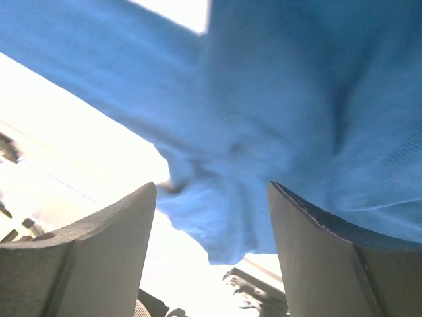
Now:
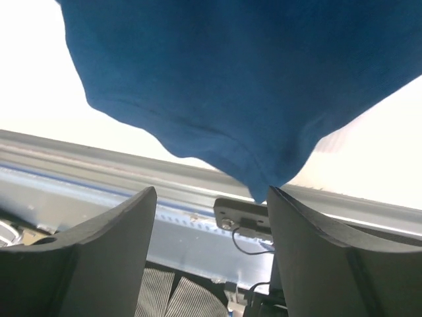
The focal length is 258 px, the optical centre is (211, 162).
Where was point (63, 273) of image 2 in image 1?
on the gripper
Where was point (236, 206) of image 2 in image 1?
[244, 279]
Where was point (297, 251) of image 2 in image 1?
on the gripper
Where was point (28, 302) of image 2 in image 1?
on the gripper
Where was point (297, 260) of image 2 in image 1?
on the gripper
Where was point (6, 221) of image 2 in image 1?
out of view
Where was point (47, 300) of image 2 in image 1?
on the gripper
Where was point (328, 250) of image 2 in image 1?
on the gripper
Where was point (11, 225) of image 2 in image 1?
out of view
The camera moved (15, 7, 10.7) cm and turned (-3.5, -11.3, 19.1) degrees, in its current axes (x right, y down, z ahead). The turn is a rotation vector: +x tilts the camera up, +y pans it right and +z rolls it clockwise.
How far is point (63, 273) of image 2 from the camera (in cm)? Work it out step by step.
Match in image 1: it moves with the camera, so can't triangulate
Depth ≈ 5.7 cm
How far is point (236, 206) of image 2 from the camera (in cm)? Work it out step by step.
Match in image 1: (244, 279)
Lens distortion: small
With the camera's turn undone = (244, 279) rotated by (3.5, 11.3, -19.1) degrees = (331, 241)
Parallax in x = 331 − 236 = 95 px
Pixels from centre = 331 − 211 = 120 px
Depth = (focal length × move right − pixels from centre × move ahead) / parallax = (258 × 15 − 120 × 10.7) / 95 = (3870 − 1284) / 95 = 2586 / 95 = 27.2 cm
